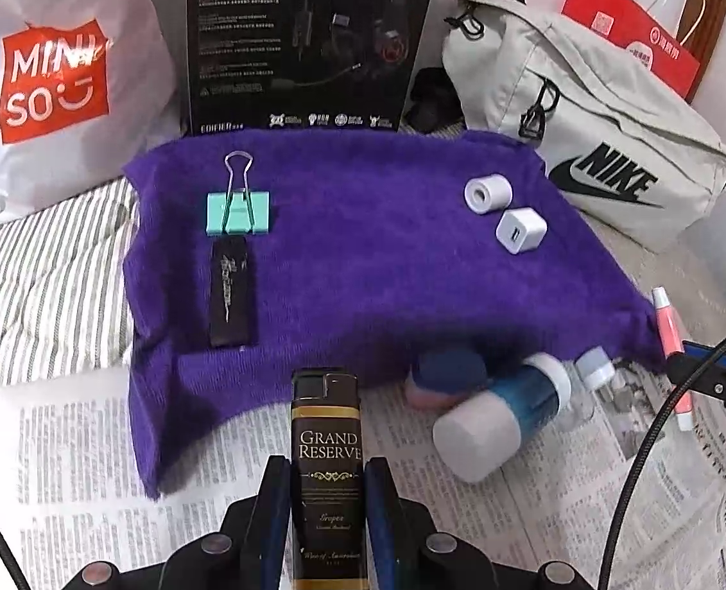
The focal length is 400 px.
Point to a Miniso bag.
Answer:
(38, 70)

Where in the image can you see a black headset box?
(305,26)

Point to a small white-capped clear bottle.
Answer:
(597, 373)

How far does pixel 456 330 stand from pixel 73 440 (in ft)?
0.721

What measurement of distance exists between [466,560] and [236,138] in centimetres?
30.3

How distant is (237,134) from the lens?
281 mm

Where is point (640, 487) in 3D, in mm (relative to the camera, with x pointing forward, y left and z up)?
(185, -184, -111)

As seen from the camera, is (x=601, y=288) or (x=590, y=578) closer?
(x=590, y=578)

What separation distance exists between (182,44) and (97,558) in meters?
0.370

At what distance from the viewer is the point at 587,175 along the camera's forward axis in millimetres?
349

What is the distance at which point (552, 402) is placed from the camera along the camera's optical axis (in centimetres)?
17.8

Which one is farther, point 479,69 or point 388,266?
point 479,69

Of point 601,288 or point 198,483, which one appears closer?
point 198,483

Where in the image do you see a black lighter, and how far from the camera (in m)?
(232,291), 0.206 m

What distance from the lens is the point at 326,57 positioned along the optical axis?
31.4 cm

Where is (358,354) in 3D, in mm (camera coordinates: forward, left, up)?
(174, 2, -26)

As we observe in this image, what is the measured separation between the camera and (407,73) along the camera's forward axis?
1.144ft

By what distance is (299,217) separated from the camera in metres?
0.273

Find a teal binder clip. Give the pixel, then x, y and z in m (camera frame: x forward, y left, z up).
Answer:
(238, 211), at (0.248, 0.080, 0.057)

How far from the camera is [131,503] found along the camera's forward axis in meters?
0.134

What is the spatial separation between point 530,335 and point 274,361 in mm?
133

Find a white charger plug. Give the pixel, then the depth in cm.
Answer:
[520, 232], 28.2 cm

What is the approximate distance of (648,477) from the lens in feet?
0.625
